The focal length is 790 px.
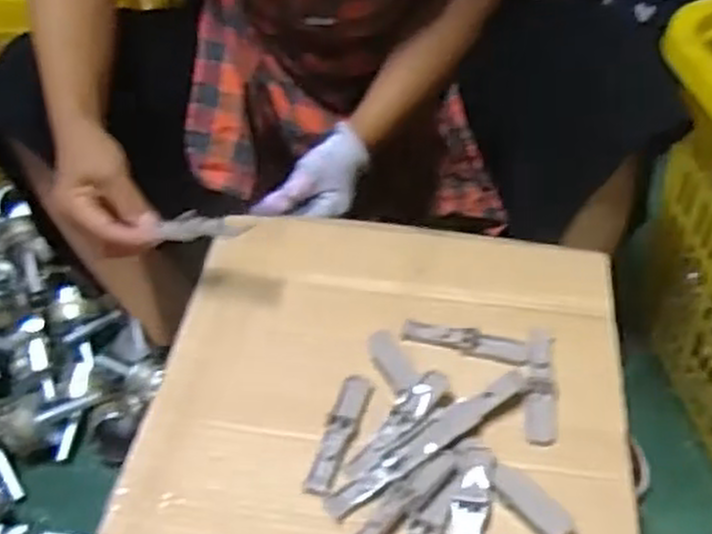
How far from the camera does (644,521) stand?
83.0cm

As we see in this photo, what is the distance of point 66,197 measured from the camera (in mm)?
614

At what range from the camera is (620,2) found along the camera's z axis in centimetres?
106.2

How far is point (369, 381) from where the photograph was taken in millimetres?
598

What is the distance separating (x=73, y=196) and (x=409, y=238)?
0.958 ft

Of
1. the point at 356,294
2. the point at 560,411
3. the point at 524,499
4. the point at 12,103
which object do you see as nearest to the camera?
the point at 524,499

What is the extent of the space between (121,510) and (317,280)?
9.69 inches

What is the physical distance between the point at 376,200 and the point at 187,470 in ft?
1.928

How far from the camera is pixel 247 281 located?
0.669m

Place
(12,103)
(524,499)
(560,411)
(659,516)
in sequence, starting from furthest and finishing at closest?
1. (659,516)
2. (12,103)
3. (560,411)
4. (524,499)

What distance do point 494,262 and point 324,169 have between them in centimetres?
18.5

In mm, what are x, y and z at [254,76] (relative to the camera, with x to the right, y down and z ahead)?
(-111, -208, 867)

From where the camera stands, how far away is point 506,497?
0.528m

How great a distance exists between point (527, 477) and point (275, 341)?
216 mm

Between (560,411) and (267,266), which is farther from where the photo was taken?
(267,266)

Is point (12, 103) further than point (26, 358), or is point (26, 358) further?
point (26, 358)

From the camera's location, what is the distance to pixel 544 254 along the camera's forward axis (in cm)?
71.9

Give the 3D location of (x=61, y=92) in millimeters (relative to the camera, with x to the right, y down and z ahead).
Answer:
(-247, -146, 663)

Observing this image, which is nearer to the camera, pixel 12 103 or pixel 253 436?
pixel 253 436

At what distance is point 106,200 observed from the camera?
0.620 m

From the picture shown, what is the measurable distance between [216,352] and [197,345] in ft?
0.053

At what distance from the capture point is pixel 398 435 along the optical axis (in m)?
0.554

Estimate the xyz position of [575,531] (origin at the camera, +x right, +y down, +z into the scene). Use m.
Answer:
(0.142, 0.172, 0.517)
